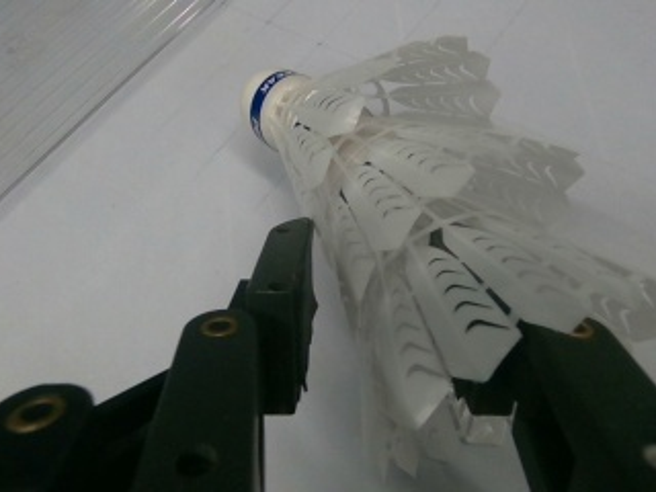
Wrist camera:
From the surface at <611, 89> to the surface at <609, 259> it is 62mm.
From the surface at <173, 236> to the surface at <17, 132> it is 102mm.
From the surface at <232, 165> to the surface at <156, 144> it is 37mm.
The camera sees the surface at <156, 144> at a depth of 177mm.
The estimated depth of the surface at <173, 236> from the camera is 156mm.
The surface at <611, 89> is at a depth of 145mm.
Looking at the surface at <609, 259> and the surface at <17, 132>, what sits nearer the lens is the surface at <609, 259>.
